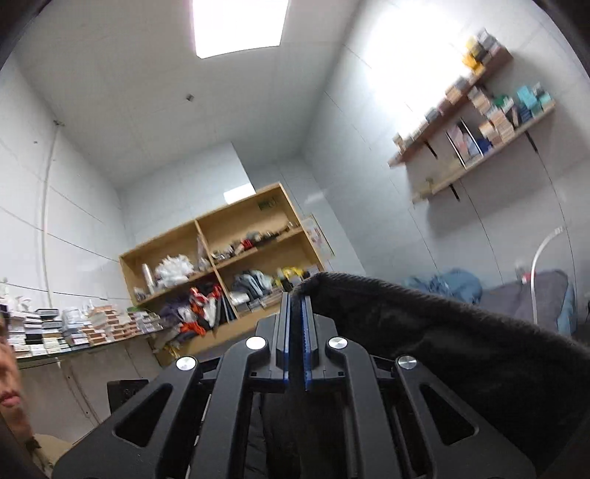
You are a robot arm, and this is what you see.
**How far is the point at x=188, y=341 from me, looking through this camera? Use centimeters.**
Estimated at 162.4 centimeters.

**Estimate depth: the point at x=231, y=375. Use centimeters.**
7.0 centimeters.

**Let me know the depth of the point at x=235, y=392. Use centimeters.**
The depth is 6.3 centimeters.

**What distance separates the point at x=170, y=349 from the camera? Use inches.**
Somewhere near 61.6 inches.

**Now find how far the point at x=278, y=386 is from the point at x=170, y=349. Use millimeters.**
The distance is about 2000 millimeters.

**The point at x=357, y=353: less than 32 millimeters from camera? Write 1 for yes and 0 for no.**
0

